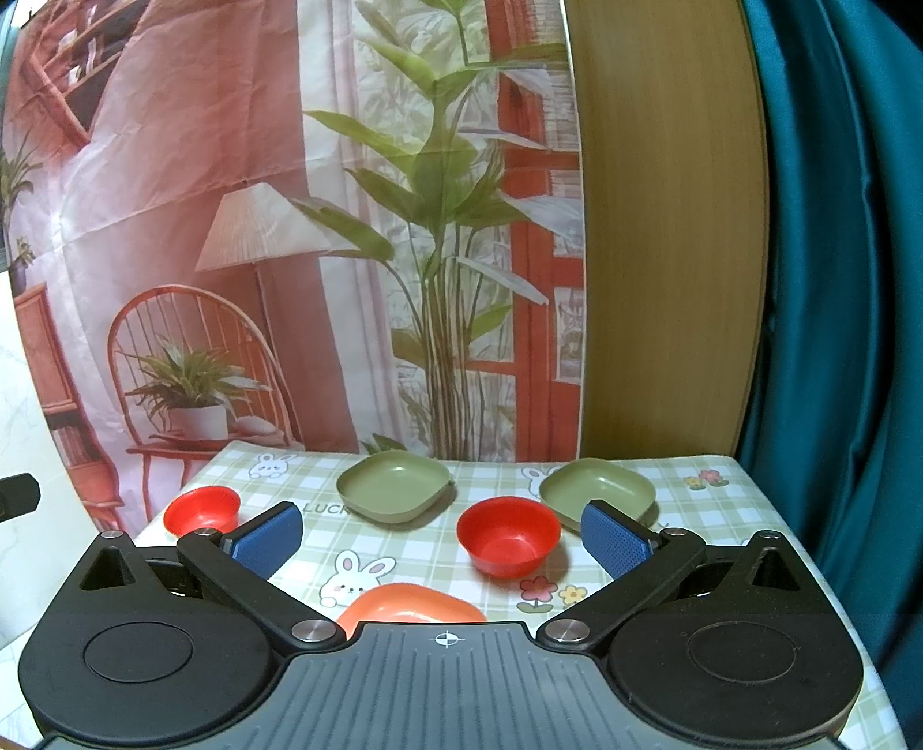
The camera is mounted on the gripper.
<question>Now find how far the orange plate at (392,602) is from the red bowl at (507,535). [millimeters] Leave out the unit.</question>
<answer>177</answer>
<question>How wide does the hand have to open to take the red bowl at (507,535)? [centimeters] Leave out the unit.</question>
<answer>10.8</answer>
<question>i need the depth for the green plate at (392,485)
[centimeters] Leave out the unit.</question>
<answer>63.3</answer>
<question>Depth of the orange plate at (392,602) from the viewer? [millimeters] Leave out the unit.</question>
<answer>391</answer>
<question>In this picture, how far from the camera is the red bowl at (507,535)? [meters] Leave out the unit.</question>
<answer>0.507</answer>
